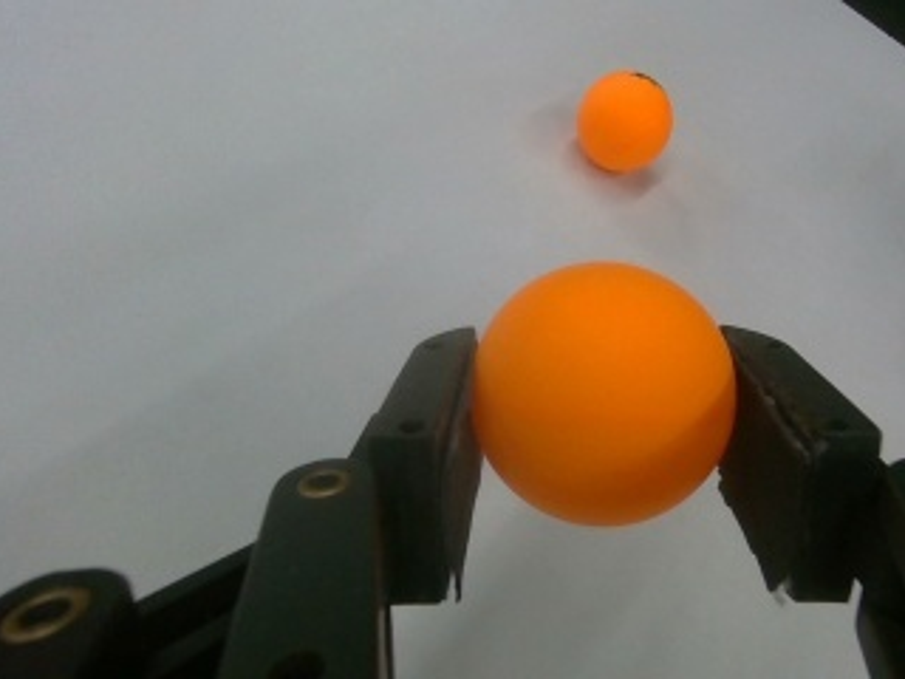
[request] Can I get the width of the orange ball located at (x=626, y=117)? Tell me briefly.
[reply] Maybe 0.037 m.
